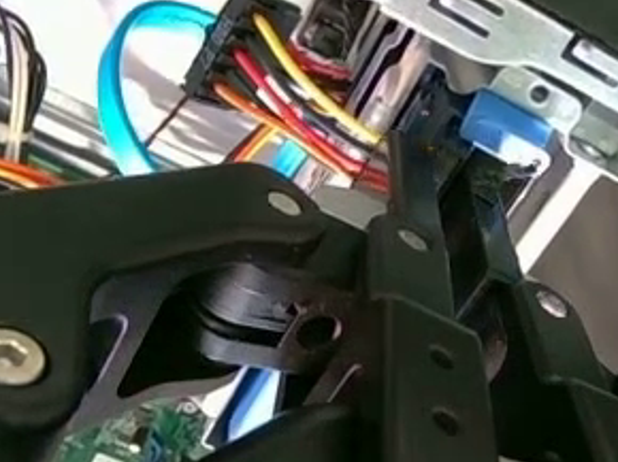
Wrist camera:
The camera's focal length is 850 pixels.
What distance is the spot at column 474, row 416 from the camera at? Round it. Measured from the camera, the spot at column 474, row 416 is 8 centimeters away.
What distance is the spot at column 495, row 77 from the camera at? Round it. Measured from the camera, the spot at column 495, row 77 is 15 centimeters away.
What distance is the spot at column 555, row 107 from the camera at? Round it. Measured from the camera, the spot at column 555, row 107 is 15 centimeters away.
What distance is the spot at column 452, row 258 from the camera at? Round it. Measured from the camera, the spot at column 452, row 258 is 14 centimeters away.
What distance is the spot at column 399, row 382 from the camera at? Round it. Measured from the camera, the spot at column 399, row 382 is 8 centimeters away.
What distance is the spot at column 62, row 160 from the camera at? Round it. Measured from the camera, the spot at column 62, row 160 is 33 centimeters away.
